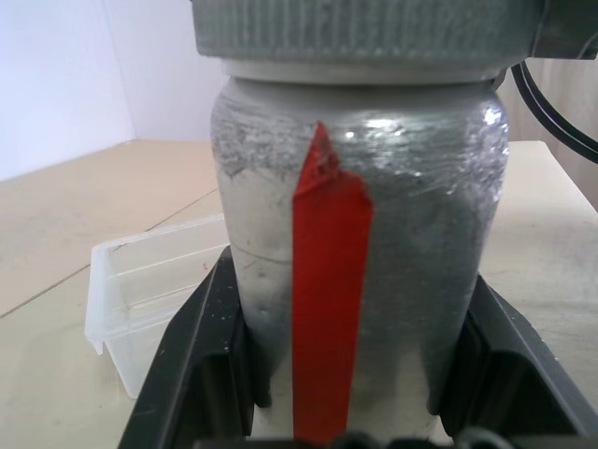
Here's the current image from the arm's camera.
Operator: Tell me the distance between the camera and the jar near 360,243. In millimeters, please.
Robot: 58 mm
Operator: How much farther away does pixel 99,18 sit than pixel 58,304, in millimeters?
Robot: 473 mm
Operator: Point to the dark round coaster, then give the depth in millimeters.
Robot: no dark round coaster visible
